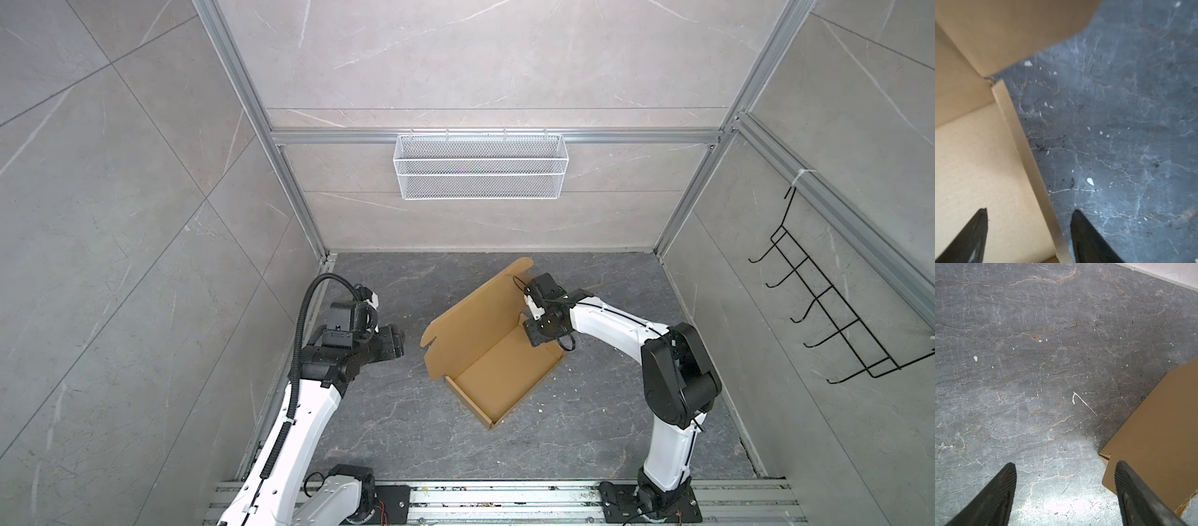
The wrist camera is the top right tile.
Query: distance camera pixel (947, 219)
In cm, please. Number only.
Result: 11.5
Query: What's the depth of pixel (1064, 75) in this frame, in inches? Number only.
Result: 5.5
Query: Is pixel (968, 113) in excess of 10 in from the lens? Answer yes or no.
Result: no
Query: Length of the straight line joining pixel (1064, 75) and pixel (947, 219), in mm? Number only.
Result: 166
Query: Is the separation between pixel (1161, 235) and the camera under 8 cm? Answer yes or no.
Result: no
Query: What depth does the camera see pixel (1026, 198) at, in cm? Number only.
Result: 13.7
